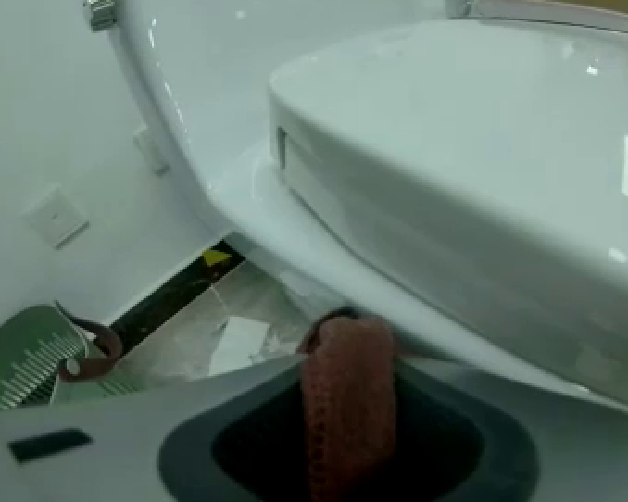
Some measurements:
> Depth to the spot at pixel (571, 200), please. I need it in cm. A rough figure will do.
Looks like 5 centimeters.
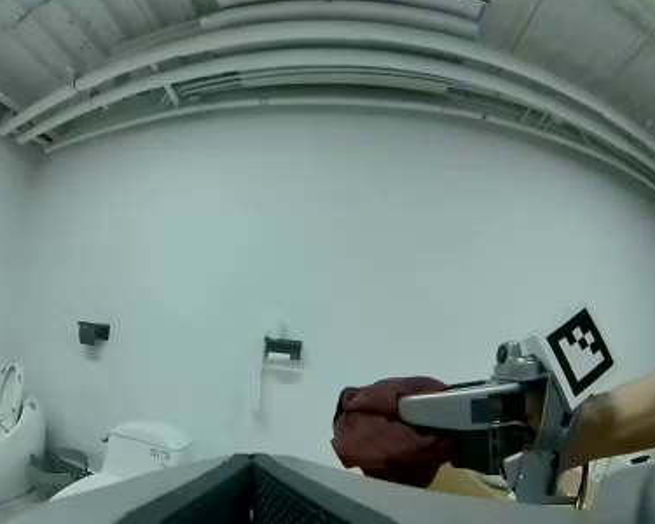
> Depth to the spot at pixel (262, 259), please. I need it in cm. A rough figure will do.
Looks like 133 centimeters.
